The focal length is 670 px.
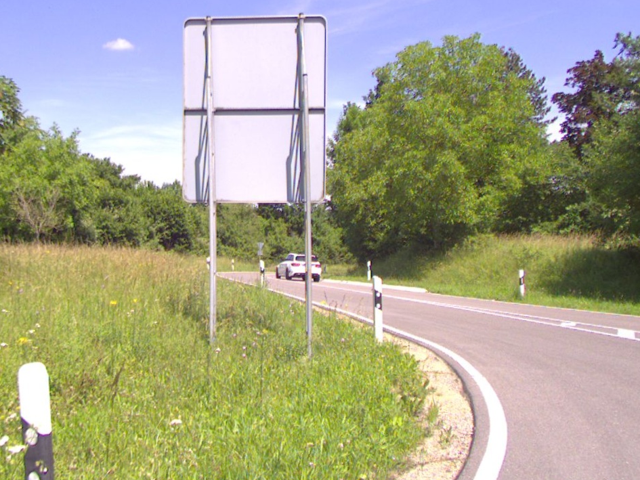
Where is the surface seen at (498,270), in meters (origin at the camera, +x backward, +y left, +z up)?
(-30.23, -7.39, -1.24)

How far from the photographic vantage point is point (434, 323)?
1331 cm

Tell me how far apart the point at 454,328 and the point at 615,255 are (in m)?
16.2

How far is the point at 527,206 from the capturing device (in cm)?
4967

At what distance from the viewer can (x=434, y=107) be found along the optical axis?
34001 millimetres

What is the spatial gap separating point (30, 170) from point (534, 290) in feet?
98.8

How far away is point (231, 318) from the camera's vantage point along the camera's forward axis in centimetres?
1015

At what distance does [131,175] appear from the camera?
66.3 metres

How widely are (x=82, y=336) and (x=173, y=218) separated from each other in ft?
175

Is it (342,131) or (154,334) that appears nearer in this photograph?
(154,334)

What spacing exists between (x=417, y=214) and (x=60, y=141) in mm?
22646

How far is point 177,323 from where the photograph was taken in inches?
353

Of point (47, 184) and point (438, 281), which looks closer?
point (438, 281)

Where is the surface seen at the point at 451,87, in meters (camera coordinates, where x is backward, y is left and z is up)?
(-36.99, -6.70, 7.73)

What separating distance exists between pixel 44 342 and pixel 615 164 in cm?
2237

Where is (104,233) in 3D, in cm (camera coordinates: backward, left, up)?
(-4827, 1602, 46)

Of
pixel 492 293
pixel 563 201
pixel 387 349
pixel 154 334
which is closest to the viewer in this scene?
pixel 154 334

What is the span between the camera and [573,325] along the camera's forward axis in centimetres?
1387

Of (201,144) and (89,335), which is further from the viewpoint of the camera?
(201,144)

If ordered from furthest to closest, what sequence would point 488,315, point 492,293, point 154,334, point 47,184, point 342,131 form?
point 342,131, point 47,184, point 492,293, point 488,315, point 154,334

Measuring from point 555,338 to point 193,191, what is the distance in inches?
253

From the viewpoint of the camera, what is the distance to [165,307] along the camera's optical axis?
8.99 m

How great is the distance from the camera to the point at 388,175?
3607cm
